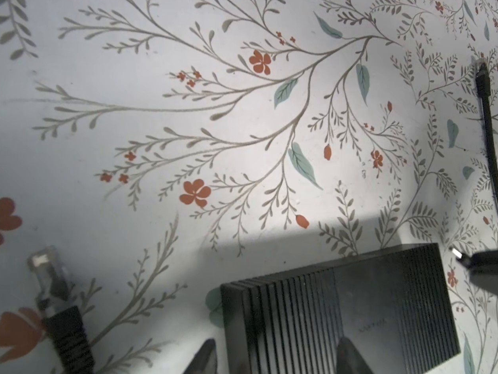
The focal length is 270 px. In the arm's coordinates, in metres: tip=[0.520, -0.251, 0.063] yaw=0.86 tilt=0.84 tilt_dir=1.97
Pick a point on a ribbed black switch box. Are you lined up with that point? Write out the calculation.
Ribbed black switch box: at (374, 298)
Where the gripper would land if lowered vertically: (254, 345)
Error right in the image ≈ 0.068 m
Error up in the image ≈ 0.014 m
Image right, in the arm's axes = (cos(yaw), sin(yaw)) = (cos(0.86), sin(0.86)) = (0.652, 0.758)
Image up, in the arm's axes = (-sin(yaw), cos(yaw)) = (-0.758, 0.652)
Move = error right * image right + error up * image up = 0.068 * (0.652, 0.758) + 0.014 * (-0.758, 0.652) = (0.034, 0.061) m
Target = tip + move = (0.520, -0.251) + (0.034, 0.061) = (0.554, -0.190) m
Distance to move = sqrt(0.034^2 + 0.061^2) = 0.070 m
Lined up (within 0.02 m)? 0.070 >= 0.02, so no
